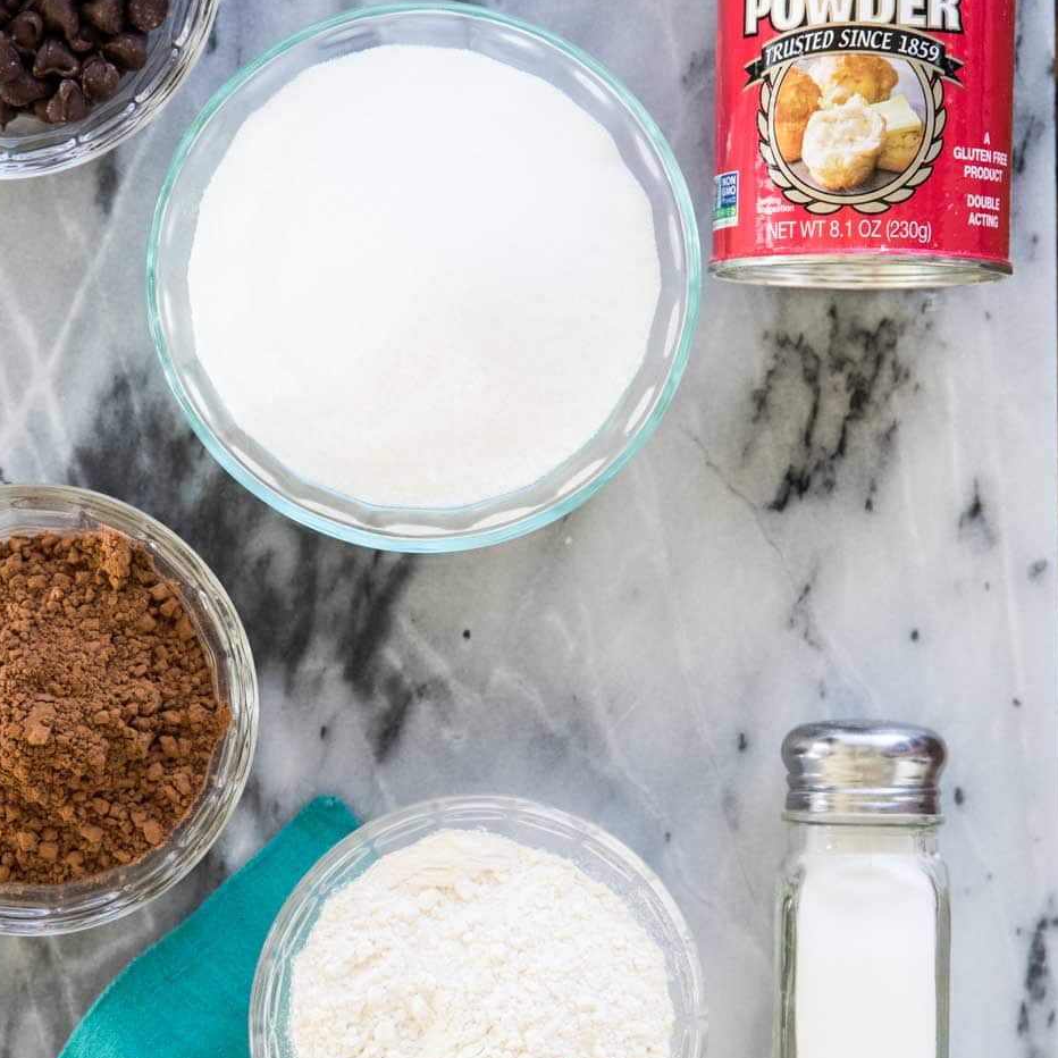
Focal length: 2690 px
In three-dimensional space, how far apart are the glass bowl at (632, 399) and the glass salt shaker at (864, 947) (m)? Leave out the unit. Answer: 0.137
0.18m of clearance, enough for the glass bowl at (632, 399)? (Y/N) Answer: Y
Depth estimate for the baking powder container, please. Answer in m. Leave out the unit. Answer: 0.583
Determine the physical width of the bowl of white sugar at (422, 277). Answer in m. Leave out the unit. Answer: 0.125
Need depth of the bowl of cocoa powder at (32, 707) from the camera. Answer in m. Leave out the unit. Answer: 0.602
